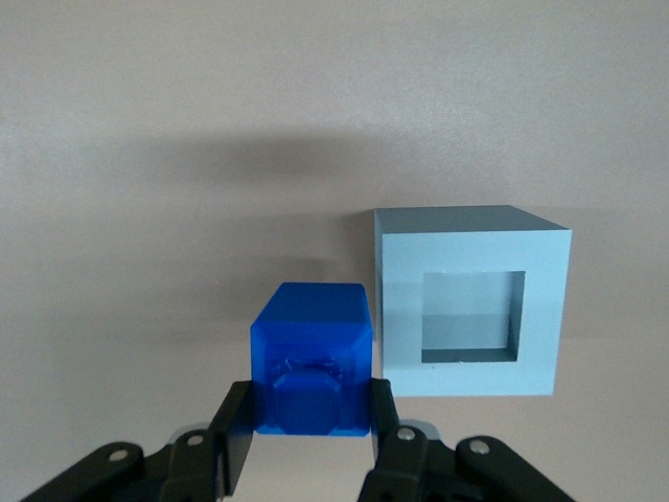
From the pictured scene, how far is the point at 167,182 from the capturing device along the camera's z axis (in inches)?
10.66

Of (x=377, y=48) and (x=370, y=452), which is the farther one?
(x=370, y=452)

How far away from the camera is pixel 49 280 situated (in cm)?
29.0

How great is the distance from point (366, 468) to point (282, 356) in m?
0.220

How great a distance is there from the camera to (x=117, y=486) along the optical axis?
0.095 meters

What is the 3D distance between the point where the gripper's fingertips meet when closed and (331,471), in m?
0.207

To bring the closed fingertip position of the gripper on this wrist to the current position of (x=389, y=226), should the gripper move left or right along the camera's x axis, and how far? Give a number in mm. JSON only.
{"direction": "right", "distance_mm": 36}

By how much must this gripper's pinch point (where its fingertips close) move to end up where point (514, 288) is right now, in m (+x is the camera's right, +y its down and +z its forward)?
(0.100, -0.035, 0.051)

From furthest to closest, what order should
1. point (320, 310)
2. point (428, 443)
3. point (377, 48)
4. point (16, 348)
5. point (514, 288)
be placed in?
point (16, 348)
point (377, 48)
point (514, 288)
point (320, 310)
point (428, 443)

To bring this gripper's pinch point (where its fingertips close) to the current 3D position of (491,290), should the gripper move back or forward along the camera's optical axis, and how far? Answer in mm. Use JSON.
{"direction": "forward", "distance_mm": 56}

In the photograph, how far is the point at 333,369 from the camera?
0.491 feet

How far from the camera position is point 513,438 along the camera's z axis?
0.310 m

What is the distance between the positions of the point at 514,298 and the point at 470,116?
0.120 meters

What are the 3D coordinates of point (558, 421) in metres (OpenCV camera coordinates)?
(0.168, 0.130, 0.305)

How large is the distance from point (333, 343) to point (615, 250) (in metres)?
0.229

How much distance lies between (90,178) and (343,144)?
0.173 meters

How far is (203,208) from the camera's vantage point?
0.900 ft

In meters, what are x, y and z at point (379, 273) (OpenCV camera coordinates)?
(0.022, 0.012, 0.217)

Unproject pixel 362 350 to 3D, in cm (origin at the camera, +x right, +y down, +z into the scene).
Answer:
(0.9, 3.7, 15.2)

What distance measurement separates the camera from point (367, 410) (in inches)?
5.97

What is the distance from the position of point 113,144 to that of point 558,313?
0.942 feet

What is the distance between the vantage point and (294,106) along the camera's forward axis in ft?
0.841

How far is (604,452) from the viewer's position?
31.0cm

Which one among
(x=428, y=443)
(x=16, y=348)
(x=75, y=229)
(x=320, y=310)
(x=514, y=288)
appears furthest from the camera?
(x=16, y=348)

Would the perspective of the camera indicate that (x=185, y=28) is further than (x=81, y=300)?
No

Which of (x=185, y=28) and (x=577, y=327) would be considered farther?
(x=577, y=327)

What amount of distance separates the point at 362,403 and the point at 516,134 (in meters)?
0.199
